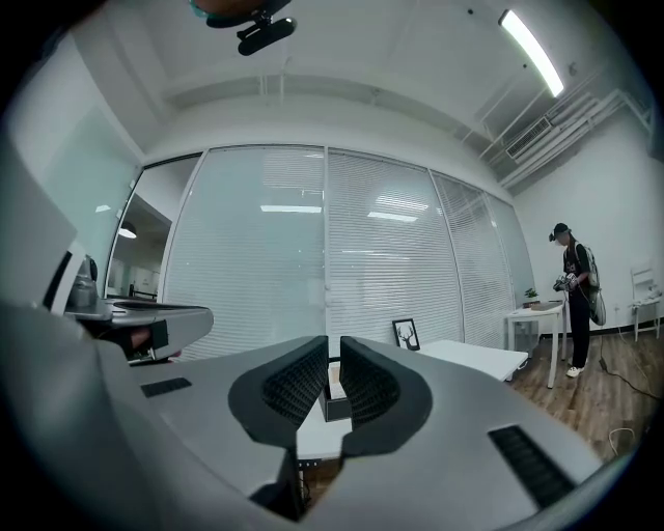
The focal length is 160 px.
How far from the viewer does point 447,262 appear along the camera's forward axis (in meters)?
1.108

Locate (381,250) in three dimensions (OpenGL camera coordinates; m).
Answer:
(0.323, 0.086, -1.040)

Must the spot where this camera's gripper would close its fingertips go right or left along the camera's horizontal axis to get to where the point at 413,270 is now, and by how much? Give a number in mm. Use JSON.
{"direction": "right", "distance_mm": 571}

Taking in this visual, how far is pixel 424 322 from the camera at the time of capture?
95.4 cm

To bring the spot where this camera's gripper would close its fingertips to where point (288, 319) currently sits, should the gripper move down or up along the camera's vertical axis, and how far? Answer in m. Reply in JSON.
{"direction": "down", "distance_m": 0.271}

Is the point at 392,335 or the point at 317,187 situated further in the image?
the point at 317,187

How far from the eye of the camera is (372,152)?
1.278m

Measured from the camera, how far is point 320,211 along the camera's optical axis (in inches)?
41.34

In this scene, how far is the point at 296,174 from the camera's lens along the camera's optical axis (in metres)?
1.111

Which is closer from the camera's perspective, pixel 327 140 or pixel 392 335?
pixel 392 335

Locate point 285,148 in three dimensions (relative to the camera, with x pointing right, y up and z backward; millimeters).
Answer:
(-432, 1023, -1181)

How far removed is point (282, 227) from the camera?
98.0cm

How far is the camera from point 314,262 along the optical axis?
0.949m

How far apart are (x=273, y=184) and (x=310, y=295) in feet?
2.835

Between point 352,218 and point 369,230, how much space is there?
0.152 m

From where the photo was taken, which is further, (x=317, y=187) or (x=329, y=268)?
(x=317, y=187)

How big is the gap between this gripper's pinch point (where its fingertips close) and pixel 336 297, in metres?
0.821

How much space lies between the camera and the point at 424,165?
1382 mm

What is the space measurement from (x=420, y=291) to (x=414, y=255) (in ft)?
0.875

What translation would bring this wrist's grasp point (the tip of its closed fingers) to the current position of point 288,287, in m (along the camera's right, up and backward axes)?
(-0.258, -0.092, -0.781)

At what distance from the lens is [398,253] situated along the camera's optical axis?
1.055m

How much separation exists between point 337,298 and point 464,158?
2.685 metres

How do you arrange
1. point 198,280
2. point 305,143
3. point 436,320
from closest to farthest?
point 198,280 < point 436,320 < point 305,143

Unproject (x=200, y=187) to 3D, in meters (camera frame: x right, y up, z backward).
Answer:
(-1.094, 0.623, -0.974)

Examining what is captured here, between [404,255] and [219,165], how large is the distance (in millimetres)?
1702

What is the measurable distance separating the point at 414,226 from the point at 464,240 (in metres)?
0.586

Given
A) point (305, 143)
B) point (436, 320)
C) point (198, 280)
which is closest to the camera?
point (198, 280)
